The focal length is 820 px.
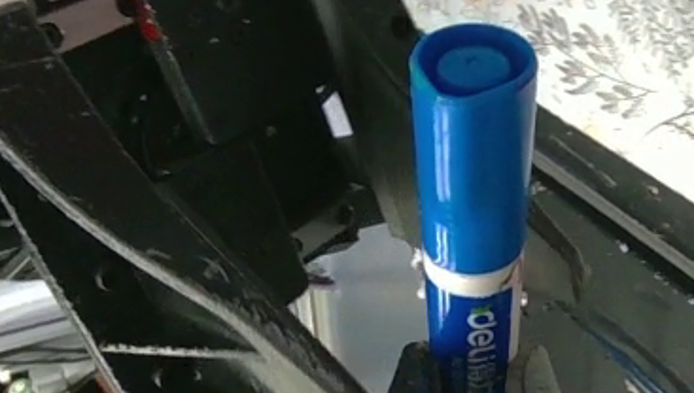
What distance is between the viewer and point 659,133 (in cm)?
33.7

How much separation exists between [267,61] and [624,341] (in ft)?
0.838

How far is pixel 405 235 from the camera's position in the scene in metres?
0.239

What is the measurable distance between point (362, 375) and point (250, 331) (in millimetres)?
719

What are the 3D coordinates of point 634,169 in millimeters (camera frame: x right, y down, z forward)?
(136, -13, 374)

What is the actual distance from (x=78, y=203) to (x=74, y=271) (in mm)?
26

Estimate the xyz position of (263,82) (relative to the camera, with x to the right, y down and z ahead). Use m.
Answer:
(-0.021, -0.029, 0.222)

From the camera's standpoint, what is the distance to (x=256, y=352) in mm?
176

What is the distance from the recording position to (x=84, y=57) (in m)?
0.203

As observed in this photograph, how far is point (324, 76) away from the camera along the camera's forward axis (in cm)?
23.1

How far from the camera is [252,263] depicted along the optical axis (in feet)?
0.735

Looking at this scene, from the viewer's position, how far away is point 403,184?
22.7 centimetres

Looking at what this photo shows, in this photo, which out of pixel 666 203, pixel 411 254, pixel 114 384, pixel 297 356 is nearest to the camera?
pixel 297 356

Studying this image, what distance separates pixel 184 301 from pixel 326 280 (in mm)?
711

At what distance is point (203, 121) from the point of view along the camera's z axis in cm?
21.3

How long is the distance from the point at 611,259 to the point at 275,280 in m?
0.217

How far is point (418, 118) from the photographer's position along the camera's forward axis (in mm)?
96

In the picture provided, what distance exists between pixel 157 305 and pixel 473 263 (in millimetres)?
115

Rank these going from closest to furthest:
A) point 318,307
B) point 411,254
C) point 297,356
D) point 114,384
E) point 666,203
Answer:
1. point 297,356
2. point 114,384
3. point 666,203
4. point 411,254
5. point 318,307

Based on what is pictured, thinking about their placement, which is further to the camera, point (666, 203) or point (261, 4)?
point (666, 203)

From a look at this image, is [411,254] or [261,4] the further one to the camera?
[411,254]

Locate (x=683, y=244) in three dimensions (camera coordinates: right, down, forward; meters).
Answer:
(0.157, 0.022, 0.362)

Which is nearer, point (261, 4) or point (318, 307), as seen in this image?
point (261, 4)
